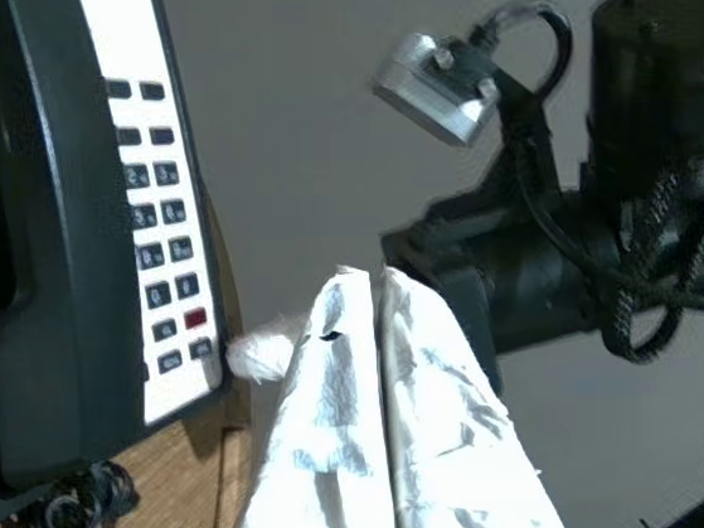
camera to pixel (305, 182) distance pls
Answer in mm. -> 890 mm
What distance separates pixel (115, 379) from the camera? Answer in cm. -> 24.5 cm
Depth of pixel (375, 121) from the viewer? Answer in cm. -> 85.0 cm
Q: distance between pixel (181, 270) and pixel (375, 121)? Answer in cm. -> 54.4 cm
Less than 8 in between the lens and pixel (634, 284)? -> no
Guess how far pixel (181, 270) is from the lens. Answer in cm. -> 33.4 cm
